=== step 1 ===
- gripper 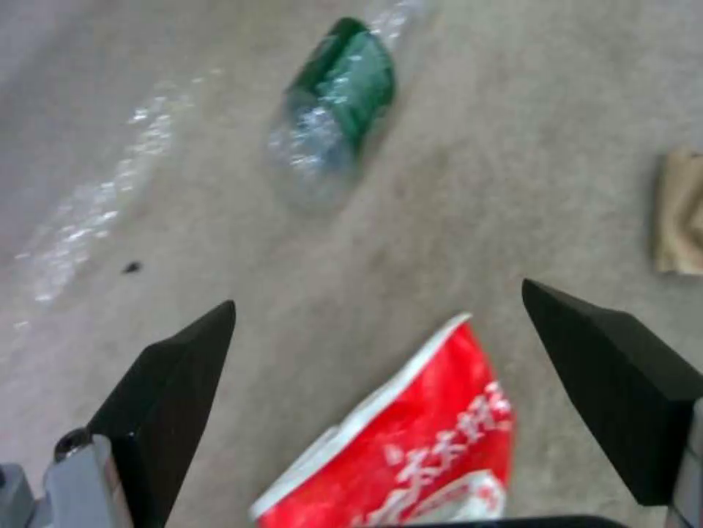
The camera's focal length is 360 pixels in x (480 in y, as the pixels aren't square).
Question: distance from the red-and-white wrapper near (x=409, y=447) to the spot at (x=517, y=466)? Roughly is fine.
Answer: about 3 in

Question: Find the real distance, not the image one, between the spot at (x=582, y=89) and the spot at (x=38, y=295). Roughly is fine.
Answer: about 17 in

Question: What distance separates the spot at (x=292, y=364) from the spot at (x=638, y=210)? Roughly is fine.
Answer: about 11 in

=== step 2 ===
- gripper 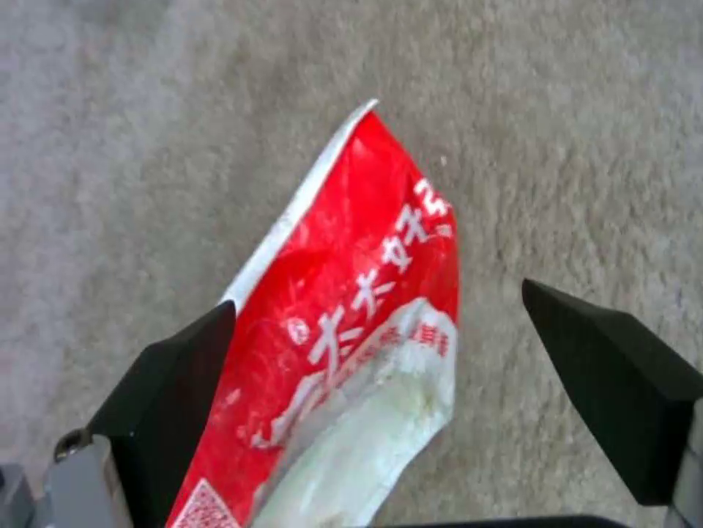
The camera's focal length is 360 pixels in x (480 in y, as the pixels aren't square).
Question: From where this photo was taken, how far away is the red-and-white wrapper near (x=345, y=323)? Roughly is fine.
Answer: about 6 in

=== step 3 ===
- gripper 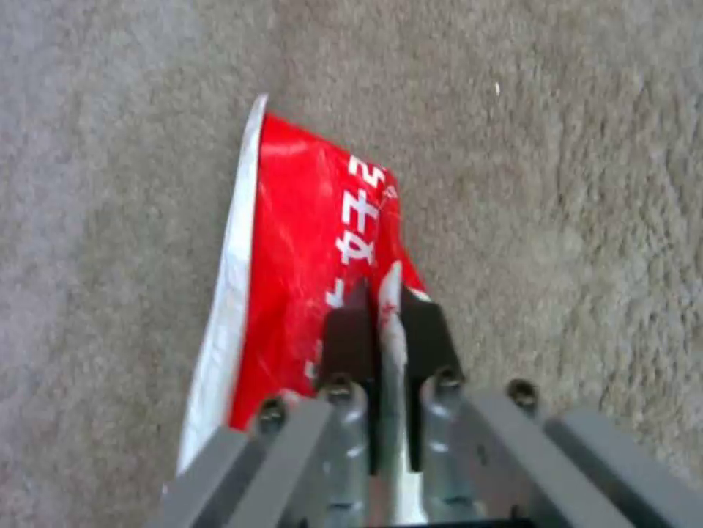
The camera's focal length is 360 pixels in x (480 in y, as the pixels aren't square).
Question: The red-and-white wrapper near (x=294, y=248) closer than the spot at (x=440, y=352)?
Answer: no

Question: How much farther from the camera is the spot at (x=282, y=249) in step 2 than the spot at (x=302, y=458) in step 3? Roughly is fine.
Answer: 3 in

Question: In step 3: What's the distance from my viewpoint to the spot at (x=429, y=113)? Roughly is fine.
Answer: about 6 in

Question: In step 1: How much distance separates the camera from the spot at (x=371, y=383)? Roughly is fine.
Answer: about 10 in

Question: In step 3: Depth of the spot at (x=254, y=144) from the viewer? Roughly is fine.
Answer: about 5 in

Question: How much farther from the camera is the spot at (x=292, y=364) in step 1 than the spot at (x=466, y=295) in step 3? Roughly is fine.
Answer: 4 in

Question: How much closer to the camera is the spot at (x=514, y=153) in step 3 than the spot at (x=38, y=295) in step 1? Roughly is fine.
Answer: 4 in

